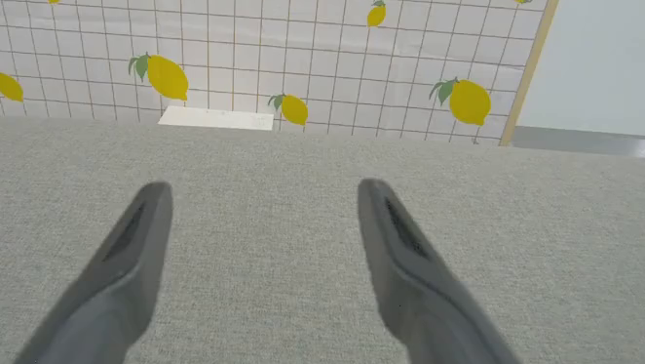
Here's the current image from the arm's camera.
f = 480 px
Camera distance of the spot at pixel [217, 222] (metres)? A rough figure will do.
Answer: 0.30 m
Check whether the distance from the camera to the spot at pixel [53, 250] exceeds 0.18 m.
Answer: yes
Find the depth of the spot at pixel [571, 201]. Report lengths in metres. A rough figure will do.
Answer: 0.38 m
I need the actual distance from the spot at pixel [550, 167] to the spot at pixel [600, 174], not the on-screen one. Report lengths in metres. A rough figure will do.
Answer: 0.04 m
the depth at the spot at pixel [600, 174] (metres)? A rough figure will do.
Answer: 0.44 m
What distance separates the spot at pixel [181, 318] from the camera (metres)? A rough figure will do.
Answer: 0.24 m
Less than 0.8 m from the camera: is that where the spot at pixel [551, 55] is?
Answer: no
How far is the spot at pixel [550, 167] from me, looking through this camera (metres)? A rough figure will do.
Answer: 0.43 m
